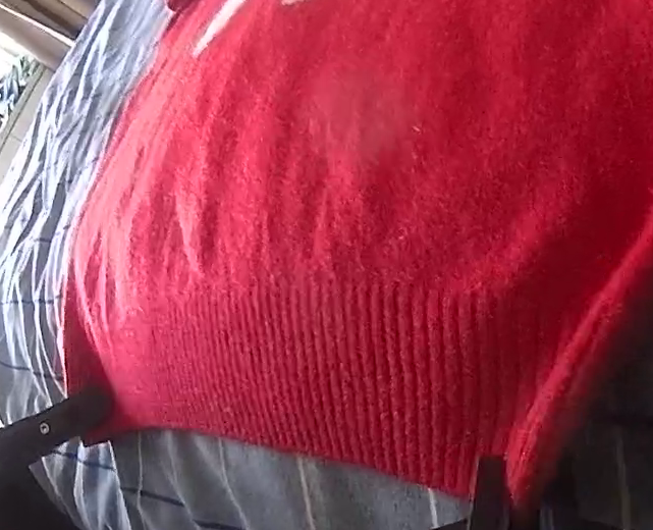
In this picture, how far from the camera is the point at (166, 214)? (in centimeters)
Its depth is about 23.4 centimeters.
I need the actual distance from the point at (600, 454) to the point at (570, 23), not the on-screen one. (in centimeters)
They're about 8.9 centimeters apart.
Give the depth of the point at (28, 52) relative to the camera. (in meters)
Depth: 2.024 meters.
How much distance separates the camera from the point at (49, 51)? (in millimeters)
Roughly 2056 millimeters from the viewpoint.
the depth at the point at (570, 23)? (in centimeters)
Looks like 11.7 centimeters.
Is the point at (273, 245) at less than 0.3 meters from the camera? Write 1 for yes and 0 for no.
1
